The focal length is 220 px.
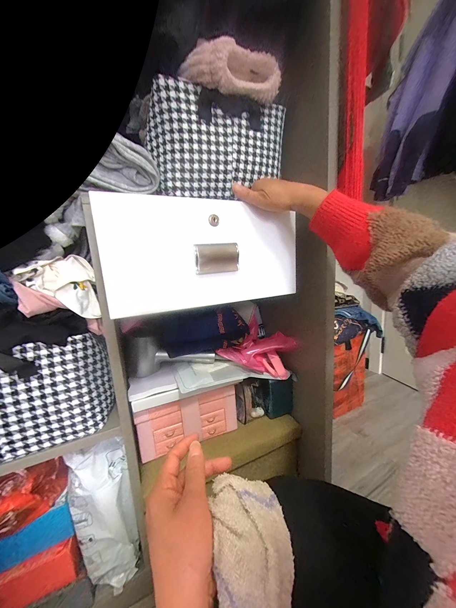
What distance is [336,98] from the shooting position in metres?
0.39

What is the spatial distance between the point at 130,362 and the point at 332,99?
26.08 inches

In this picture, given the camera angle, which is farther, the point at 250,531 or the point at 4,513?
the point at 4,513

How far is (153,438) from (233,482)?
1.144 ft

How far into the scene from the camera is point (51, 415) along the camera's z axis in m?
0.38

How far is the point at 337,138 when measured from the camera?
15.87 inches

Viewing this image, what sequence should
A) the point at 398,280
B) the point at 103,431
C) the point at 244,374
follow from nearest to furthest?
the point at 398,280 < the point at 103,431 < the point at 244,374

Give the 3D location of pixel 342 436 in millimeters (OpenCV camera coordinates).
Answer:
(491, 566, 926)

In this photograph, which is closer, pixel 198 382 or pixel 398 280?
pixel 398 280

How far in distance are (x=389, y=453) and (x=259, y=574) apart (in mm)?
990

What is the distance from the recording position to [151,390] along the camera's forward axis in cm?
46.0

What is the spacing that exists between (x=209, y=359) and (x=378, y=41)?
684mm

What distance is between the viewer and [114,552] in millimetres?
452

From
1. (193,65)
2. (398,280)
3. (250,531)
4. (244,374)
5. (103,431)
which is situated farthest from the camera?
(244,374)

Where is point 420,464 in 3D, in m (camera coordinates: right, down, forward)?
(0.165, 0.137, 0.186)

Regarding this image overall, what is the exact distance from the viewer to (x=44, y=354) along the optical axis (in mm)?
364

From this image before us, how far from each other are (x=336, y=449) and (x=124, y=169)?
1129 mm

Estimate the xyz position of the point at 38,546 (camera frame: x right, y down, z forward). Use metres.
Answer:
(-0.392, 0.500, 0.448)

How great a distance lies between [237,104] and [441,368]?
0.52m

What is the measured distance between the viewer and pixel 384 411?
3.551 feet

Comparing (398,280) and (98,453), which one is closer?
(398,280)

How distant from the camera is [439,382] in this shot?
0.20 meters

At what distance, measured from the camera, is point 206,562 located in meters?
0.18
